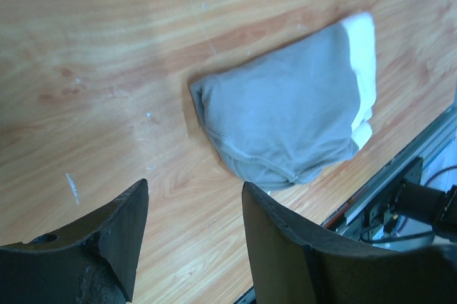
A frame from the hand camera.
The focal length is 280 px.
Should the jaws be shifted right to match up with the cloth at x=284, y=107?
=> yep
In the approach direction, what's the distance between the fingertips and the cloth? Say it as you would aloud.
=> eleven centimetres
